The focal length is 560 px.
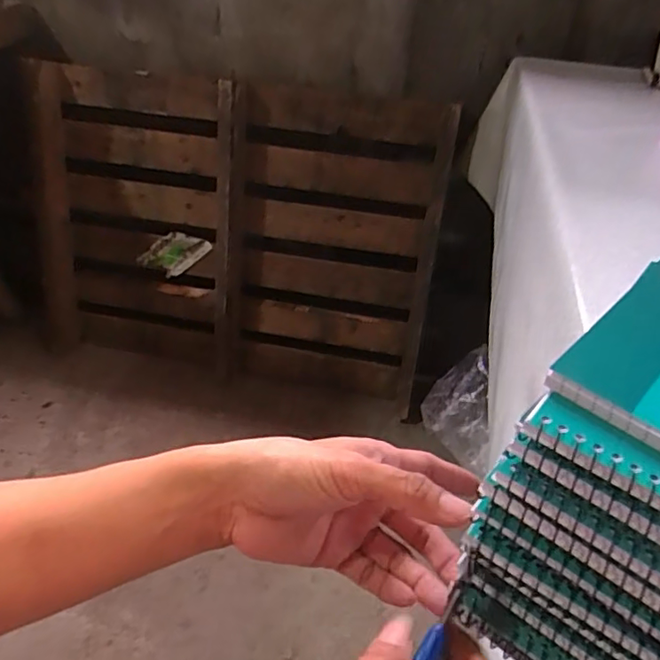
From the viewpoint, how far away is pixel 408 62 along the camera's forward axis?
130.7 centimetres

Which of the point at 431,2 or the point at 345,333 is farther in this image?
the point at 345,333

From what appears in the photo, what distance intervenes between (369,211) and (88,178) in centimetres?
69.3

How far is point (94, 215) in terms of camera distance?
140.5 cm

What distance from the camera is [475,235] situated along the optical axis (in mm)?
1386

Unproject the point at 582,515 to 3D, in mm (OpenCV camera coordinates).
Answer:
(91, 67, 201)

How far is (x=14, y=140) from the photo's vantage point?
131.6cm

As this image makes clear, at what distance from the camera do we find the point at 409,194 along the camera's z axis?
1.252m

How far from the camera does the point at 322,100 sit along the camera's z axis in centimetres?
117.7

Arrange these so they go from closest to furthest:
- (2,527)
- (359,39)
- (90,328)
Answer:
(2,527) < (359,39) < (90,328)

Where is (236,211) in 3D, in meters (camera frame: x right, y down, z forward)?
(-0.228, -0.288, 1.354)

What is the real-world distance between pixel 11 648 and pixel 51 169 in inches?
40.66

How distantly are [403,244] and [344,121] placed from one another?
0.309 metres

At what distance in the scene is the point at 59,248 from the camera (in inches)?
57.43

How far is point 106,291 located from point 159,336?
181mm

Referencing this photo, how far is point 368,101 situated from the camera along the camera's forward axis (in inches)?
46.24

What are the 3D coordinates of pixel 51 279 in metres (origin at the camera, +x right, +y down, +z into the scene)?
(-0.746, -0.134, 1.486)

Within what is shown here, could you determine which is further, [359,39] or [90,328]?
[90,328]

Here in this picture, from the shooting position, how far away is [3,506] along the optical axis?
0.895 ft

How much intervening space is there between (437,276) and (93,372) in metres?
0.965

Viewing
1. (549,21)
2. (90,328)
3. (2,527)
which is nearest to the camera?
(2,527)

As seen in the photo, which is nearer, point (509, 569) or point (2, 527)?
point (509, 569)

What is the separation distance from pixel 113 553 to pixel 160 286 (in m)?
1.271
